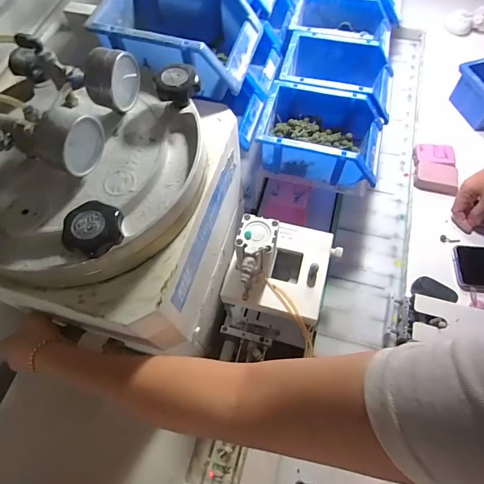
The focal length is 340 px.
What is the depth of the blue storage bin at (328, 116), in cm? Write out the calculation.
Edges: (258, 125), (379, 145)
Actual span ≈ 18.4 cm
Span in pixels = sqrt((379 - 258)^2 + (145 - 125)^2) = 123 px
Distance from the camera = focal length * actual span / span in pixels = 340 * 18.4 / 123 = 50.9 cm
